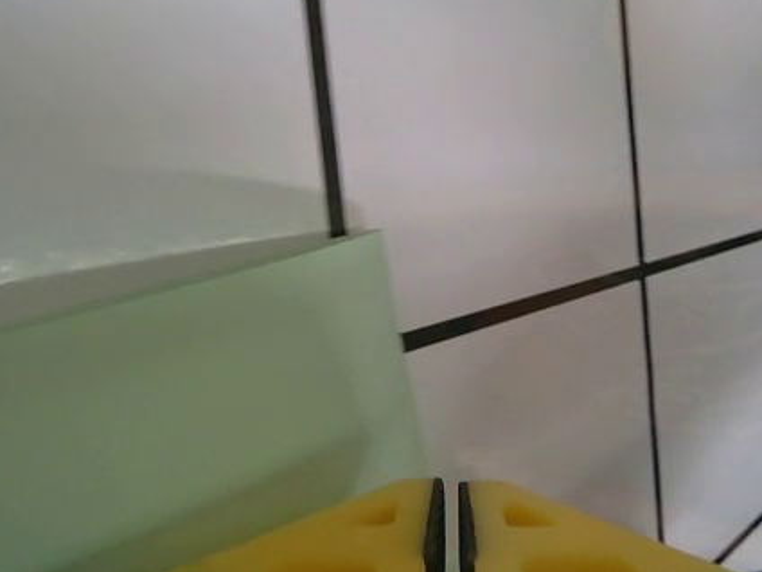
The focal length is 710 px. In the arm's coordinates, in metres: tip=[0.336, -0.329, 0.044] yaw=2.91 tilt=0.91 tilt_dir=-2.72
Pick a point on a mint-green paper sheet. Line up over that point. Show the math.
Mint-green paper sheet: at (63, 455)
Where the gripper would land: (304, 463)
Gap right in the picture ≈ -0.037 m
Gap up in the picture ≈ 0.008 m
Picture right, in the arm's axes = (cos(yaw), sin(yaw)) = (cos(2.91), sin(2.91)) = (-0.973, 0.230)
Picture up, in the arm's axes = (-sin(yaw), cos(yaw)) = (-0.230, -0.973)
Move = gap right × picture right + gap up × picture up = -0.037 × (-0.973, 0.230) + 0.008 × (-0.230, -0.973) = (0.034, -0.016) m
Target = tip + move = (0.336, -0.329) + (0.034, -0.016) = (0.370, -0.345) m
Length of the move = √(0.034² + (-0.016)²) = 0.038 m
Lined up to begin with (within 0.02 m)? 0.038 ≥ 0.02, so no
